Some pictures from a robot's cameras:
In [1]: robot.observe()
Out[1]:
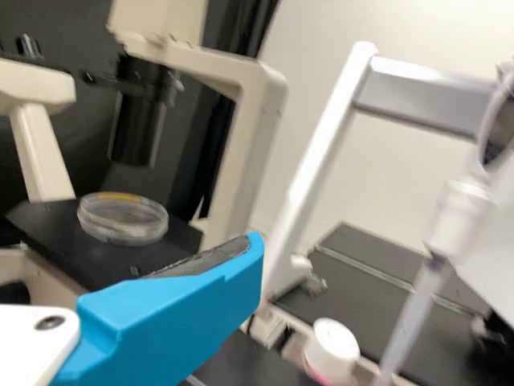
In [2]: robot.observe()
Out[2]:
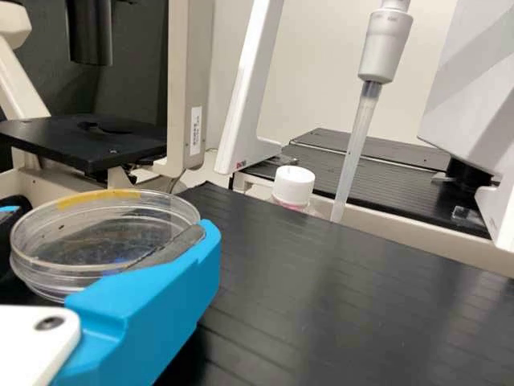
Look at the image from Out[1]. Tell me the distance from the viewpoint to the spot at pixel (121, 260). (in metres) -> Looks like 0.354 m.
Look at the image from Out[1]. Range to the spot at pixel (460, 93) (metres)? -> Somewhere near 0.319 m.
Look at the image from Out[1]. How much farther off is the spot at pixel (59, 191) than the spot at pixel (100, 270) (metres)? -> It's 0.138 m farther away.
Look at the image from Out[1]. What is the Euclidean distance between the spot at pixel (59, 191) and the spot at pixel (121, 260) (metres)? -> Somewhere around 0.179 m.
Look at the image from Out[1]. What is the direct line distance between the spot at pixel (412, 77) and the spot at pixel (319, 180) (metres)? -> About 0.131 m apart.
